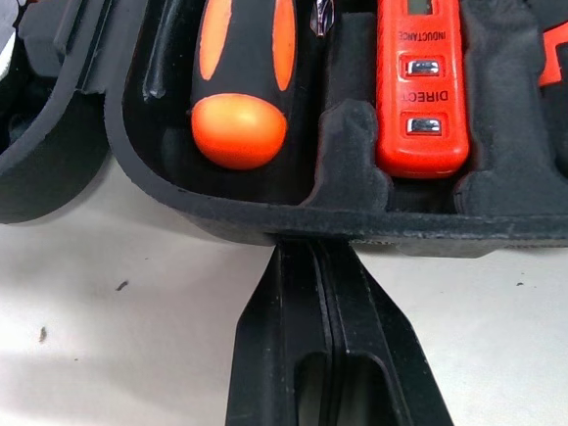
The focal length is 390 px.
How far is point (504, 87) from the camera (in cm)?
9.2
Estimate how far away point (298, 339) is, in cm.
6.0
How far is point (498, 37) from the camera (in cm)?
9.5
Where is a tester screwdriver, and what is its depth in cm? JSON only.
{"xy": [420, 81], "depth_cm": 9.6}
